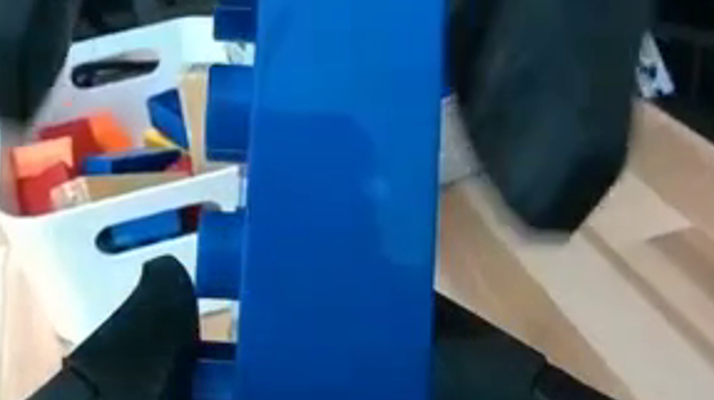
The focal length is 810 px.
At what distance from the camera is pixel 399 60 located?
84mm

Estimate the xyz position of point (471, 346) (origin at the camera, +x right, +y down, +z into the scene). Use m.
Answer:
(0.010, 0.014, 0.082)

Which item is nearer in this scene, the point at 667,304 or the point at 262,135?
the point at 262,135

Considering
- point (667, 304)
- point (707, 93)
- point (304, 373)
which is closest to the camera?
point (304, 373)

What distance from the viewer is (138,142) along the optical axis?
1.642 feet

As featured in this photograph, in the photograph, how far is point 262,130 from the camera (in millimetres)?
81

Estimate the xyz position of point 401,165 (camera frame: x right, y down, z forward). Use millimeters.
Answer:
(4, -4, 83)

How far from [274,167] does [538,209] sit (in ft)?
0.082

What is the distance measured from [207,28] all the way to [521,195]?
0.438 m

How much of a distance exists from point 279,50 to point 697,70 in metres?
0.629

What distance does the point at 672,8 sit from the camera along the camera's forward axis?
0.528ft

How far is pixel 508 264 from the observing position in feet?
1.347

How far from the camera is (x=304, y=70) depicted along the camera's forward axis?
0.272 ft

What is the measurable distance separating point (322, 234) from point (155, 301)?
0.022 meters

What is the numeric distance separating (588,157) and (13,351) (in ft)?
1.188

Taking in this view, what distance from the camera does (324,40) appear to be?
0.274ft

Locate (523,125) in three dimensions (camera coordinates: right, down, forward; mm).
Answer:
(15, -7, 82)

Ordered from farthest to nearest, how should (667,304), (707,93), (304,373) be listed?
(707,93), (667,304), (304,373)

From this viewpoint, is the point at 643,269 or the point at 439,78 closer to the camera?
the point at 439,78

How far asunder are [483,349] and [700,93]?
0.641m

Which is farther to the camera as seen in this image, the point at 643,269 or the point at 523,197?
the point at 643,269

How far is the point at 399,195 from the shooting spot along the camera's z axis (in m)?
0.083

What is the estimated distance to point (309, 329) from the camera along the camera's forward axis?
80 millimetres
